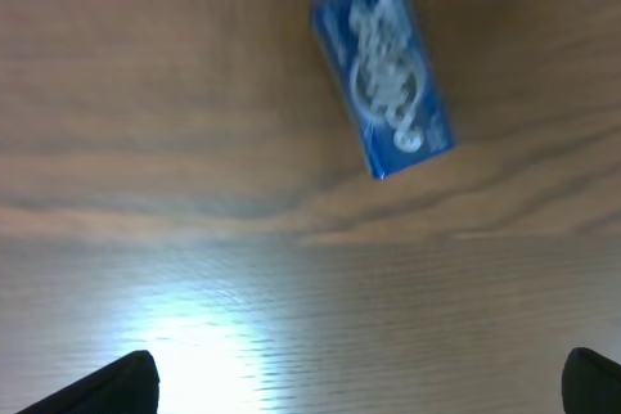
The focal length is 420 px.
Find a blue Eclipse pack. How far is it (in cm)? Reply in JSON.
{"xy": [365, 27], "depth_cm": 16.9}
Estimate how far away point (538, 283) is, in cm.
21.9
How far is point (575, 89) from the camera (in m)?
0.20
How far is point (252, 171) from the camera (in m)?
0.20
